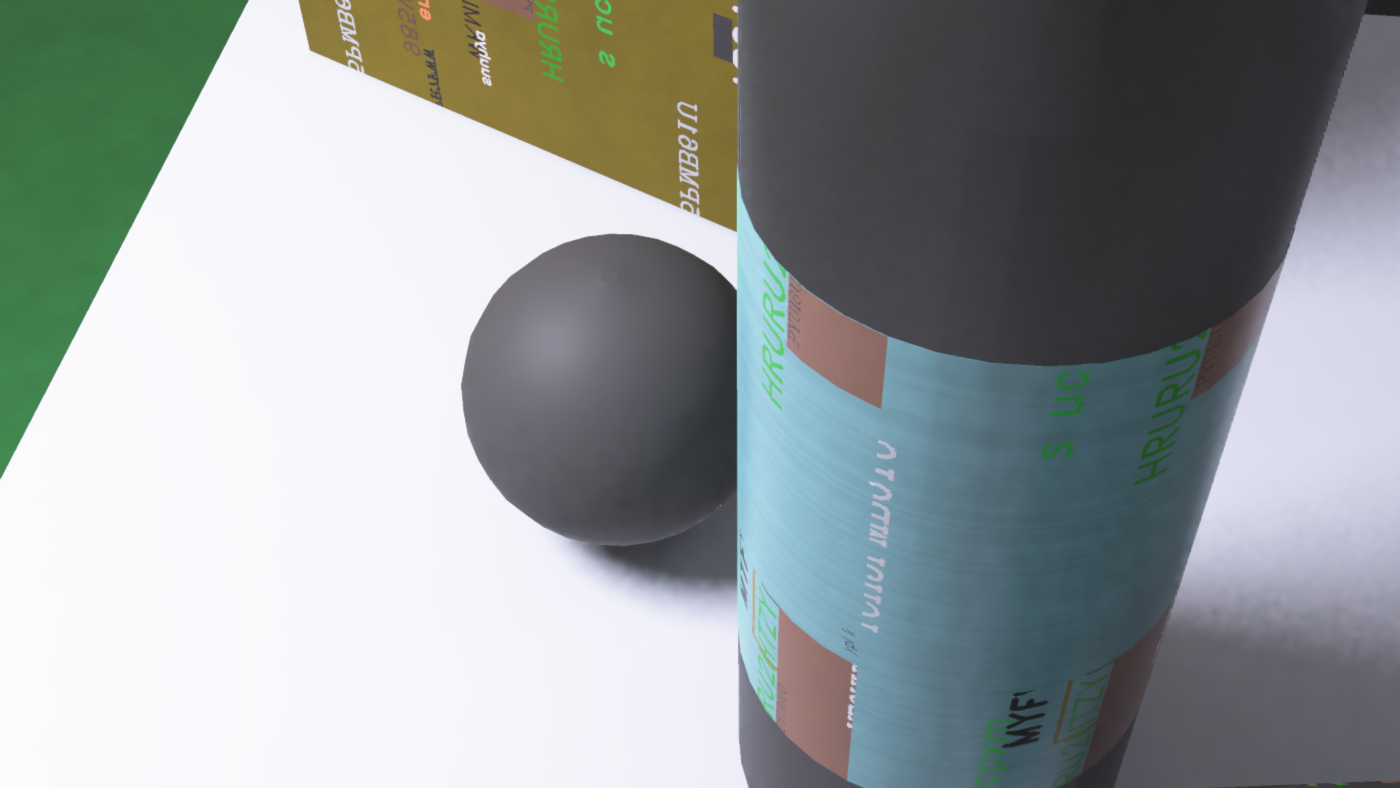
The actual distance between the surface at (751,779) and the ball @ (608,389) is close to 81 mm.
The distance from the camera to the ball @ (608,389) comes out to 333 mm.
The z-distance from the camera to the surface at (702,374) is 339 mm.
